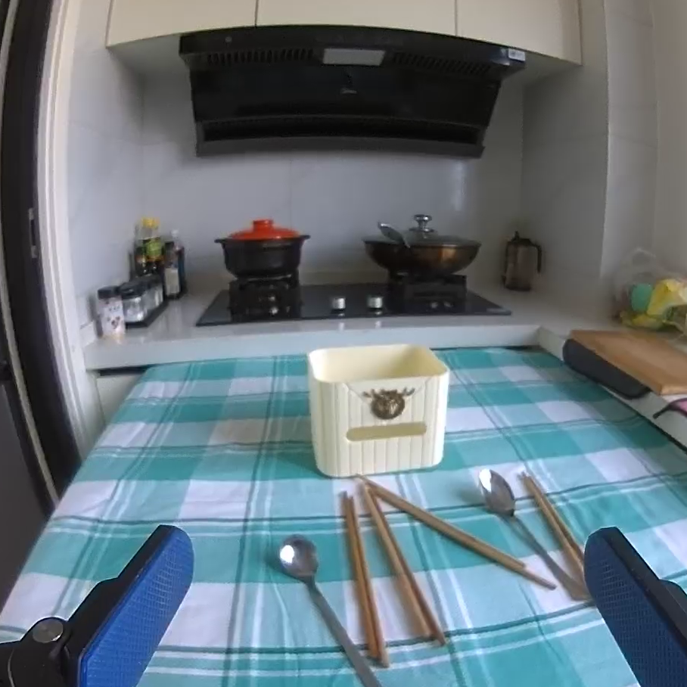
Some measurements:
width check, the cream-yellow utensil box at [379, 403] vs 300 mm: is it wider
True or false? False
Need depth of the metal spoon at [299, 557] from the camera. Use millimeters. 410 mm
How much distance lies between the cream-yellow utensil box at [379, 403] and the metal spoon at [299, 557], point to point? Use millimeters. 202 mm
